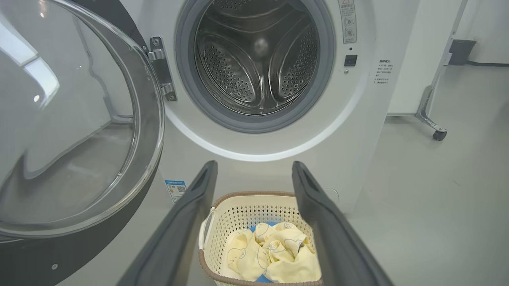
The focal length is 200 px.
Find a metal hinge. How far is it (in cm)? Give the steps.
Position in the image: (161, 67)
Edge pixels: (152, 37), (167, 100)
Size in pixels = sqrt((167 - 152)^2 + (100 - 37)^2) = 65 px
Physical size ≈ 13.6 cm
Distance from the camera = focal length * physical size / size in pixels = 200 * 13.6 / 65 = 41.8 cm
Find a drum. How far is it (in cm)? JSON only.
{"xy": [258, 59], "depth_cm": 70.2}
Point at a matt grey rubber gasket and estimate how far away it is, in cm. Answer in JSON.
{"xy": [185, 67], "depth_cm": 43.0}
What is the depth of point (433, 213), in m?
0.609
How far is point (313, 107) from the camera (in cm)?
45.2
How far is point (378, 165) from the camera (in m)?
0.830
